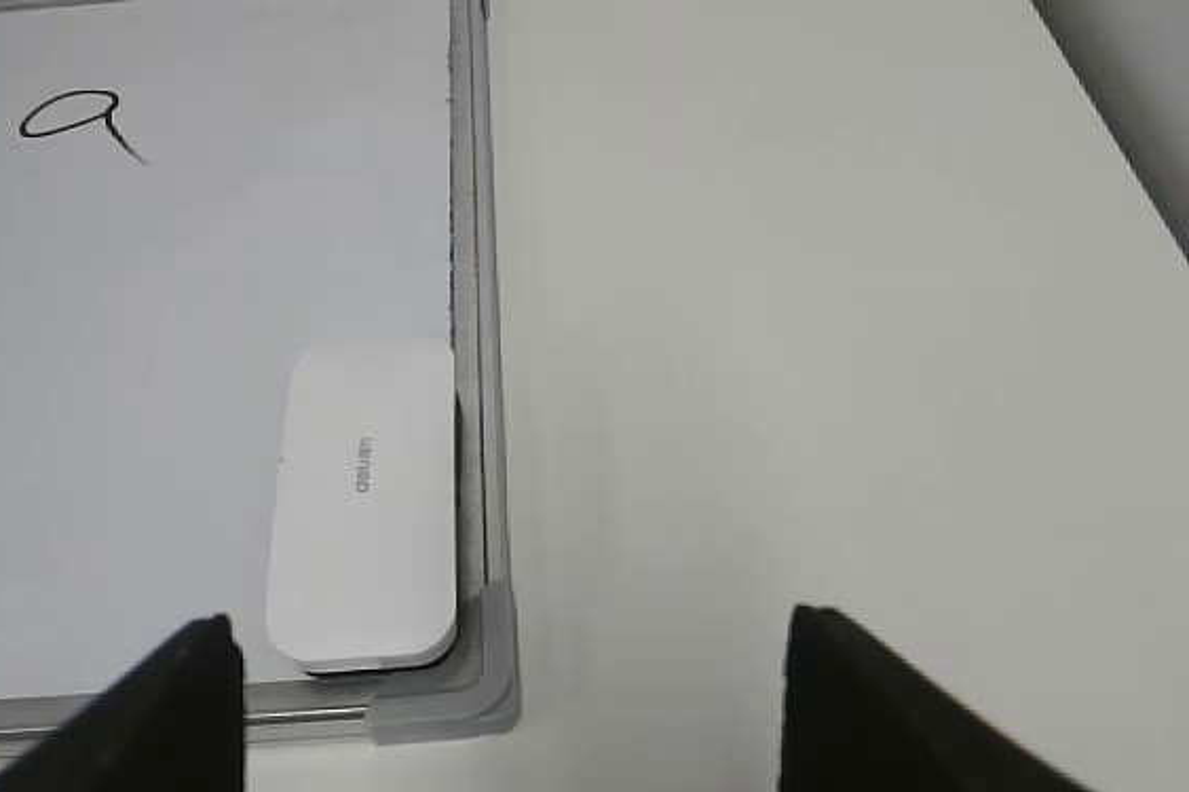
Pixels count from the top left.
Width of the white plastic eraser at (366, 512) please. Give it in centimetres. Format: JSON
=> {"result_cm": 6.1}
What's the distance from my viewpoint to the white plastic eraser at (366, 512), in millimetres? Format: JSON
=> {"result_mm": 348}
